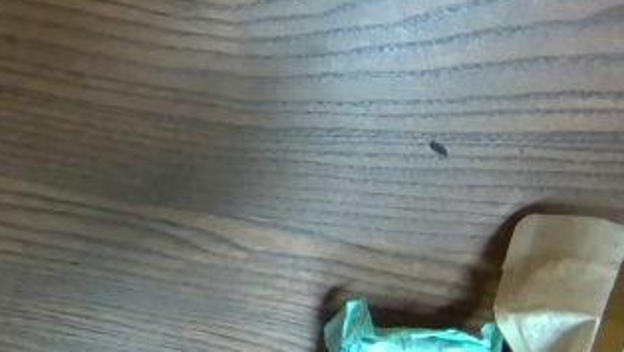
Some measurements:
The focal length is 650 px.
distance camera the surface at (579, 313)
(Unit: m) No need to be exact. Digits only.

0.26

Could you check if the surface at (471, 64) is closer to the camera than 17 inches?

Yes.

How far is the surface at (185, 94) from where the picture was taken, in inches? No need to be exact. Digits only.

10

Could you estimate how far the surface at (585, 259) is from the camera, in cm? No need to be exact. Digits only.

28

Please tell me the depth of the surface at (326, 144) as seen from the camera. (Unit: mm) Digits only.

279

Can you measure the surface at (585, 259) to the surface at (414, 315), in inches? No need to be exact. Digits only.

3

